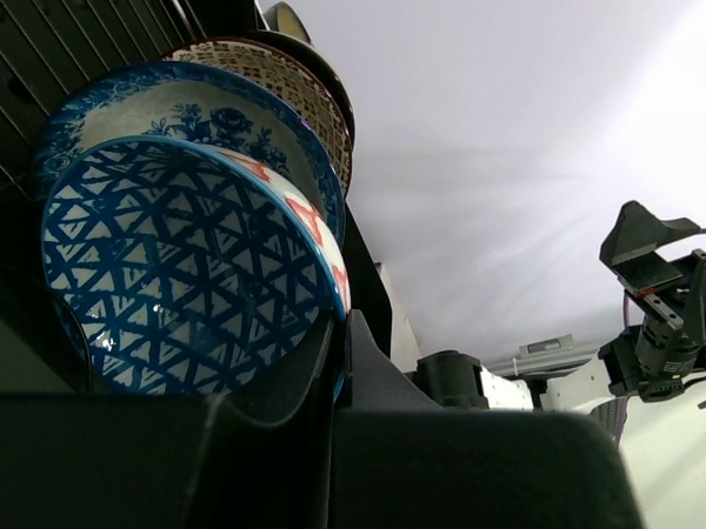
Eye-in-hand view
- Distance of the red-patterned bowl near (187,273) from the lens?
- About 7.4 inches.
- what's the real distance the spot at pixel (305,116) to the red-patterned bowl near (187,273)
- About 3.8 inches.
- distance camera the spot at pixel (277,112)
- About 6.9 inches.
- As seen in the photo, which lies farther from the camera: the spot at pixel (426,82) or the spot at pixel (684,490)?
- The spot at pixel (684,490).
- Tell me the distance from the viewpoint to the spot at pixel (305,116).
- About 8.9 inches.
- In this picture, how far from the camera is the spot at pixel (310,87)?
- About 8.6 inches.
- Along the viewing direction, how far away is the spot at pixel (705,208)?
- About 28.6 inches.
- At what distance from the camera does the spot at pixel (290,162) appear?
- About 7.4 inches.
